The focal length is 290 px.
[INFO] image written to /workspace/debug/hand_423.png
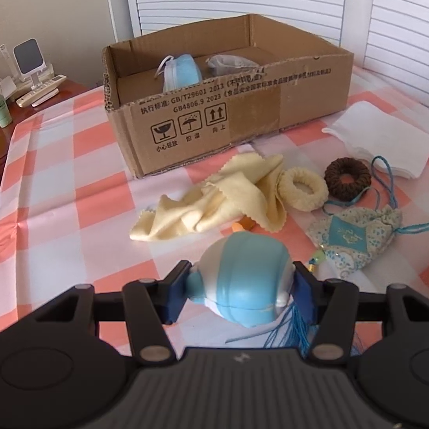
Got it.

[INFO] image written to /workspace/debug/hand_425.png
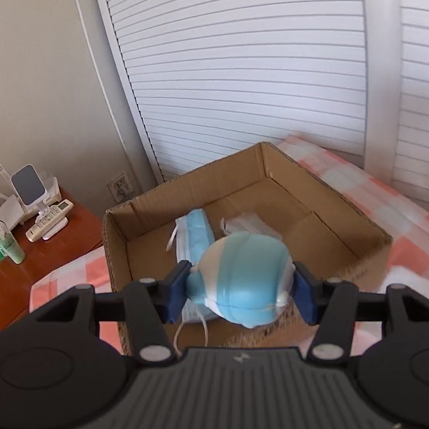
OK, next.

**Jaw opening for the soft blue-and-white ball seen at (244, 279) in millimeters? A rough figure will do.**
45 millimeters

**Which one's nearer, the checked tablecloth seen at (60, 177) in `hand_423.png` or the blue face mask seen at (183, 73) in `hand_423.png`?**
The checked tablecloth

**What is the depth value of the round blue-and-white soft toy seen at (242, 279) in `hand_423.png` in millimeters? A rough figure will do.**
121 millimeters

